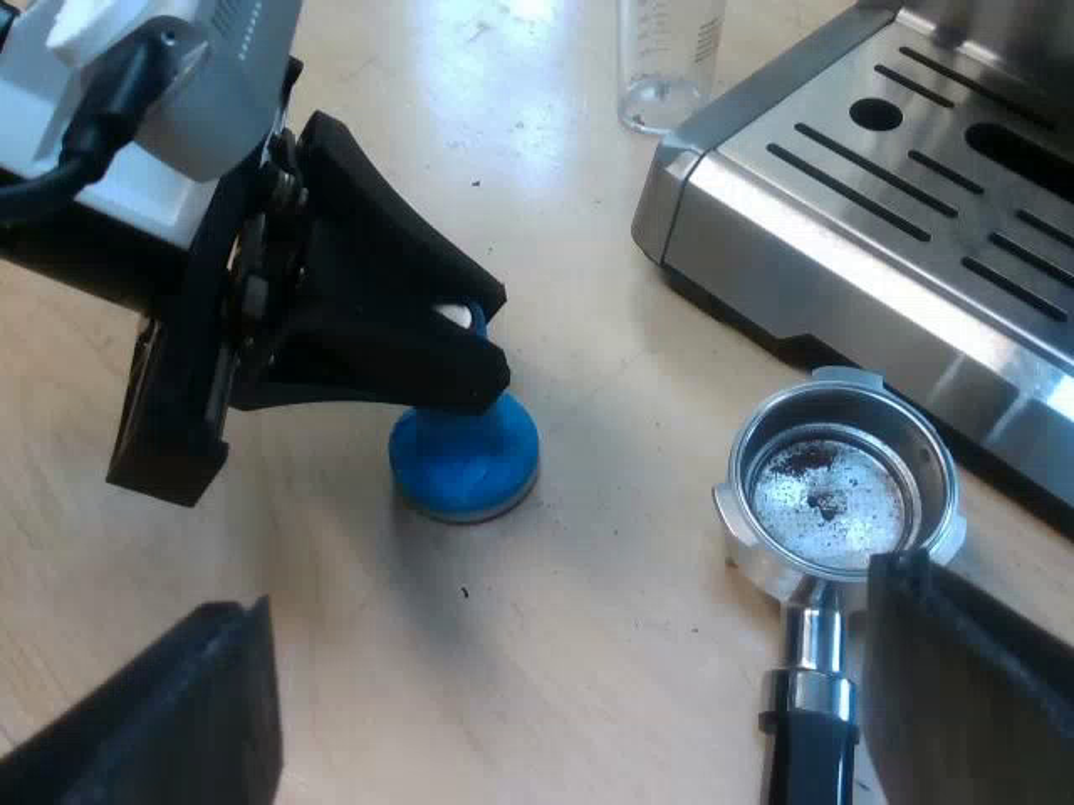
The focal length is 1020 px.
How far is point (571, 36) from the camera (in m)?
0.498
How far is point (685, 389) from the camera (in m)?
0.372
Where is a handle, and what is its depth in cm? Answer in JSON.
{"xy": [811, 753], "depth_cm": 26.1}
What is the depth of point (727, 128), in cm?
37.0
